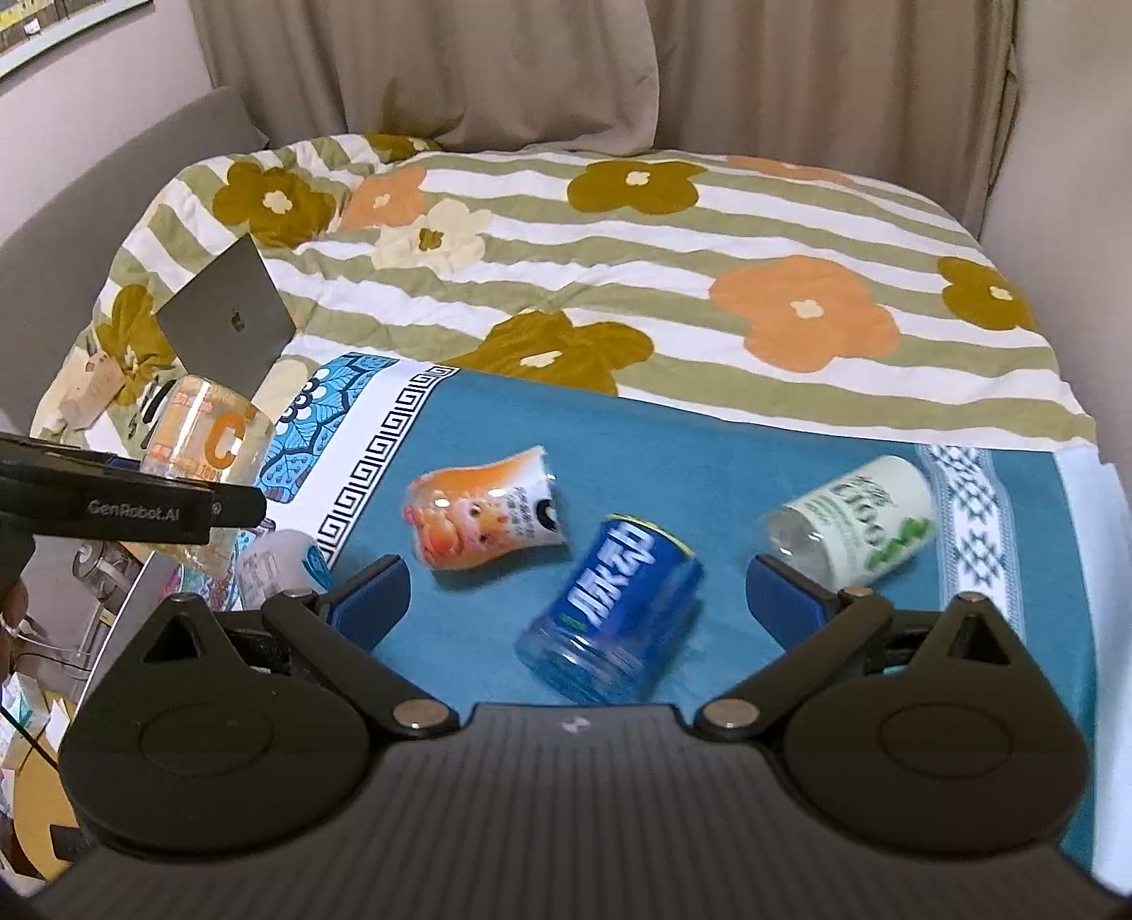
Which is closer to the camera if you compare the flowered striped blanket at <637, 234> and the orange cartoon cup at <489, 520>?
The orange cartoon cup, I think.
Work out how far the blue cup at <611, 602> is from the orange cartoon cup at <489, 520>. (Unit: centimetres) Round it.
It comes to 8 cm.
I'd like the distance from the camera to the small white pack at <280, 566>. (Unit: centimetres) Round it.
Its depth is about 25 cm.
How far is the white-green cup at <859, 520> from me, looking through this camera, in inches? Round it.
9 in or so.
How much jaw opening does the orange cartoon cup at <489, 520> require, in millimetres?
Approximately 54 mm.
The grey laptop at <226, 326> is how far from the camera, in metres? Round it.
I'd say 0.65 m.
